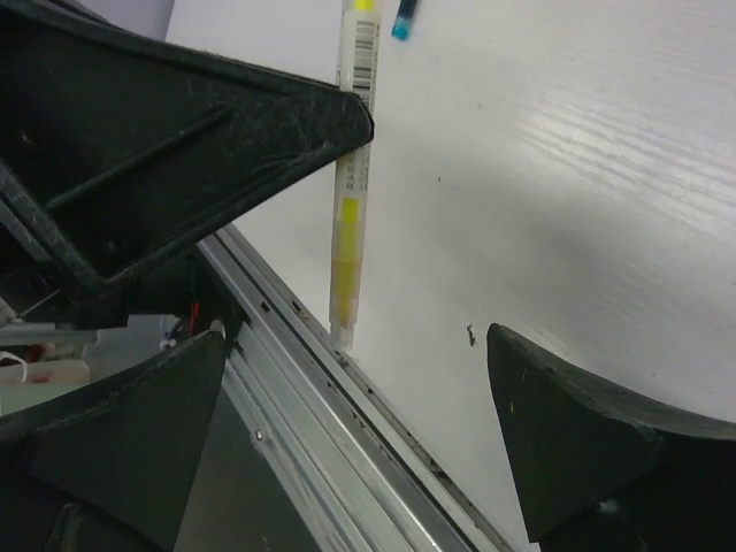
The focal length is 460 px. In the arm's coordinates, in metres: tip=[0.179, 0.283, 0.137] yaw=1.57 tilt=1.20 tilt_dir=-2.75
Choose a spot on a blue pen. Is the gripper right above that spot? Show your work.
Blue pen: at (403, 25)
Spot straight below the gripper: (354, 337)
Error right in the image ≈ -0.055 m (as if seen from straight overhead; perspective puts the point's pixel right of the landing spot)
Error up in the image ≈ 0.199 m
Image right, in the arm's axes = (cos(yaw), sin(yaw)) = (cos(1.57), sin(1.57)) = (0.001, 1.000)
Image up, in the arm's axes = (-sin(yaw), cos(yaw)) = (-1.000, 0.001)
Move = error right × image right + error up × image up = -0.055 × (0.001, 1.000) + 0.199 × (-1.000, 0.001) = (-0.199, -0.055) m
Goal = tip + move = (0.179, 0.283) + (-0.199, -0.055) = (-0.020, 0.228) m
Length of the move = √((-0.199)² + (-0.055)²) = 0.206 m
Lined up (within 0.02 m)? 0.206 ≥ 0.02, so no
